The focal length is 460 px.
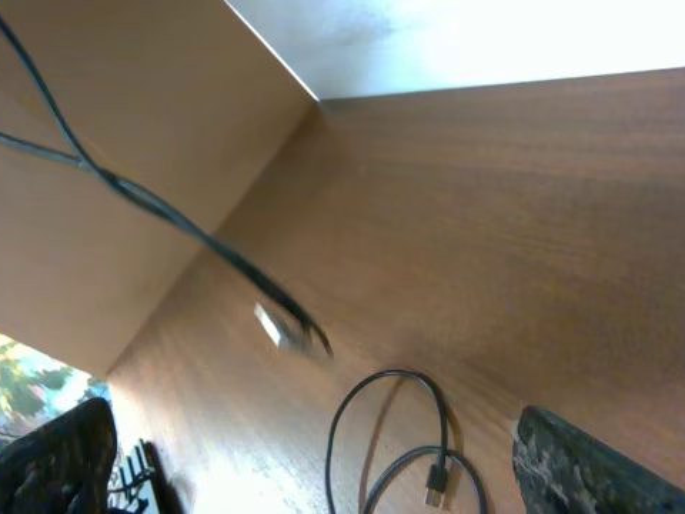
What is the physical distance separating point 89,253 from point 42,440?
38.92 inches

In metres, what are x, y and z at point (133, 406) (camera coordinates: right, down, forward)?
(-0.389, 0.277, 0.839)

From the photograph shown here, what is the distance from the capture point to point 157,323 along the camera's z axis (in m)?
0.979

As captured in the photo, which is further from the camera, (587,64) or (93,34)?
(93,34)

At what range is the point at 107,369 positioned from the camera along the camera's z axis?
3.306ft

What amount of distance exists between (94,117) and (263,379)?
0.629 meters

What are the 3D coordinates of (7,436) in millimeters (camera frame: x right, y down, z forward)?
(-1702, 911, 2250)

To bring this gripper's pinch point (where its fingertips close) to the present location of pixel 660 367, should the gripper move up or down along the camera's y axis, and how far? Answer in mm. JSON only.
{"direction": "down", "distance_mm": 46}

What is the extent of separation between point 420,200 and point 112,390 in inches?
29.42

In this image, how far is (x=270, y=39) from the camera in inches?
39.41

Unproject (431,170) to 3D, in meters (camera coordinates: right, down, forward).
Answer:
(0.124, -0.121, 0.659)

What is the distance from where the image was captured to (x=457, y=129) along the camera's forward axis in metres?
0.678

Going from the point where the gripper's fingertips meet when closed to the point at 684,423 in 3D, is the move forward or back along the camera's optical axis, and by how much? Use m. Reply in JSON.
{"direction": "forward", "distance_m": 0.224}

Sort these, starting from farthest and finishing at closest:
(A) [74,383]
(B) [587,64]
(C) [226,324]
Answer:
(A) [74,383]
(C) [226,324]
(B) [587,64]

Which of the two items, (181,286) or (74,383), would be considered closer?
(181,286)

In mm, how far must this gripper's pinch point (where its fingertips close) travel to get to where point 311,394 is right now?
483

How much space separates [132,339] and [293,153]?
553mm

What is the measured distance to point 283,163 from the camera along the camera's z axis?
1.028 metres

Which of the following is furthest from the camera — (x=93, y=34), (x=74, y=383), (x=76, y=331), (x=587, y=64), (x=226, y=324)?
(x=74, y=383)

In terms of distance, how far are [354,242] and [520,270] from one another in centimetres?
26.7

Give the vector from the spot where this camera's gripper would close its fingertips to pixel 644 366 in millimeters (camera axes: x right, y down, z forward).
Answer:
(228, 46, 258)

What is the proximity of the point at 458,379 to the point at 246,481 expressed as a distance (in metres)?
0.288

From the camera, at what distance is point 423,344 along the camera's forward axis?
49.5 centimetres

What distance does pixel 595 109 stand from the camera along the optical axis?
1.738 feet

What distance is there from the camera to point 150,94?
36.37 inches

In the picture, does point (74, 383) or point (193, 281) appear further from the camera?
point (74, 383)

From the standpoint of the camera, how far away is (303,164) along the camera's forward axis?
0.958m
